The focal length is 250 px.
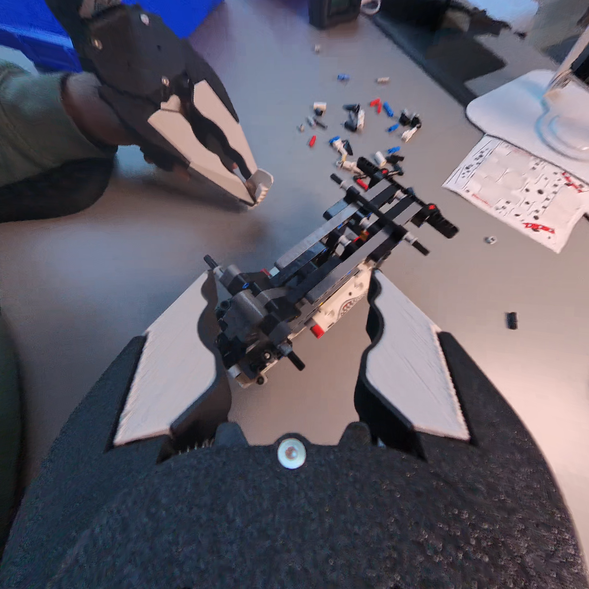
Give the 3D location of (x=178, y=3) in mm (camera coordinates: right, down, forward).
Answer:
(-163, -409, 347)

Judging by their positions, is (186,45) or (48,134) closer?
(186,45)

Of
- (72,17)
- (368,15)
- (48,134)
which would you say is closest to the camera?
(72,17)

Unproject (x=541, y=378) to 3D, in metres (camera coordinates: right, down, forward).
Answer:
(0.213, 0.073, 0.214)

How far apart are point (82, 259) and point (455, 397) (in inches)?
12.97

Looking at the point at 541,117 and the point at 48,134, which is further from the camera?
the point at 541,117

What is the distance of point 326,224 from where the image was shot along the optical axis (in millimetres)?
185

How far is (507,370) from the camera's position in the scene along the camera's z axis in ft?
0.708

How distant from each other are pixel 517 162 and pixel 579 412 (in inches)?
10.47

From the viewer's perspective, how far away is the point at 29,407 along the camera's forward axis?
20.8 cm

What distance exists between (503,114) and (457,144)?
81mm

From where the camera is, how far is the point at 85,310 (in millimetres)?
237

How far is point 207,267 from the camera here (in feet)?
0.827

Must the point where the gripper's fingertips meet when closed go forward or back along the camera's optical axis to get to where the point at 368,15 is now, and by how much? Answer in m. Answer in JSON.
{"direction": "forward", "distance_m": 0.253}

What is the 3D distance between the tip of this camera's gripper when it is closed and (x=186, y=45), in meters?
0.222

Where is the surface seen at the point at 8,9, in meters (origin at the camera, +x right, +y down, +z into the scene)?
(-0.384, -0.382, 0.332)

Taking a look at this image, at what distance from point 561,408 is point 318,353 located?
0.205 m

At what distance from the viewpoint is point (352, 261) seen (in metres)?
0.171

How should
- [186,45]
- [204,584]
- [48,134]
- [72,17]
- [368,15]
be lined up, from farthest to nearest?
1. [368,15]
2. [48,134]
3. [186,45]
4. [72,17]
5. [204,584]

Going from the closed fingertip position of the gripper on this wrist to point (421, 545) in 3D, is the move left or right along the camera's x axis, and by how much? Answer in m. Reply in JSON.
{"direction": "right", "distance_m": 0.021}

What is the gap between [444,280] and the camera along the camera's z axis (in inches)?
9.66

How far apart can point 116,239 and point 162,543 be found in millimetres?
297

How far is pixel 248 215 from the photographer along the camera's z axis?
27.4cm

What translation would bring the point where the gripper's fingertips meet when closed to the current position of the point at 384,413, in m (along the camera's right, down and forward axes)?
(0.024, 0.046, -0.086)

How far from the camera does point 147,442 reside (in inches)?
2.27

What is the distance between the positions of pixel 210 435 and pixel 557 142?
0.463m

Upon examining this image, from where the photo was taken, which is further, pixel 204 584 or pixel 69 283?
pixel 69 283
